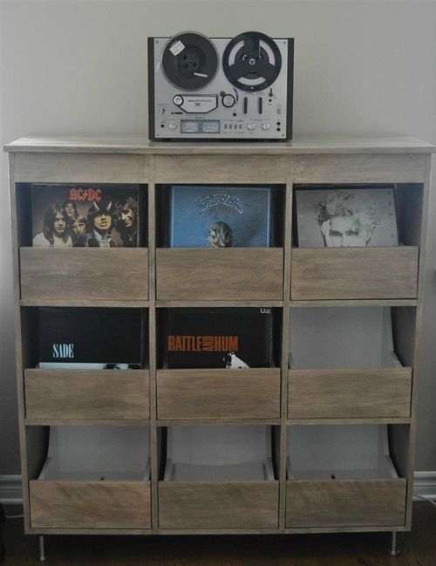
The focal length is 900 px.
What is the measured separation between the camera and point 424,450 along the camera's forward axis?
284 cm

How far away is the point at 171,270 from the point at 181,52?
55 centimetres

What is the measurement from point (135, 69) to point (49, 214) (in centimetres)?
55

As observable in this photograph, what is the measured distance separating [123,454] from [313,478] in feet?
1.76

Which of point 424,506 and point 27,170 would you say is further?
point 424,506

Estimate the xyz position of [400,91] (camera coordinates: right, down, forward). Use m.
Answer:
(0.53, -0.56, 2.62)

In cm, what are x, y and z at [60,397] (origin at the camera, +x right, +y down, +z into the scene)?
(-41, 30, 236)

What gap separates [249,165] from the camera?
2.25 meters

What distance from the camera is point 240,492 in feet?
7.89

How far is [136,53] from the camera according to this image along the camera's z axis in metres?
2.58

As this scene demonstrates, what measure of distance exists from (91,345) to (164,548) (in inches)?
25.1

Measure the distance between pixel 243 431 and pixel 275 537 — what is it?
0.34 metres

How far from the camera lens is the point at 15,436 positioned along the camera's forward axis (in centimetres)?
278

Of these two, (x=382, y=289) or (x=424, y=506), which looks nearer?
(x=382, y=289)

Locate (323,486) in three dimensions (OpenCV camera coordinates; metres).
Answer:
(0.28, 0.55, 2.41)

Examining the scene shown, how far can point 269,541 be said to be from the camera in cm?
258

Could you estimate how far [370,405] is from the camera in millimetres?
2381

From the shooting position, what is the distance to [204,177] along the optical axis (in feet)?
7.38

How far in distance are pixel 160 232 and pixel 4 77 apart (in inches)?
26.6

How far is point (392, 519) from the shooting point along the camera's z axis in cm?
245
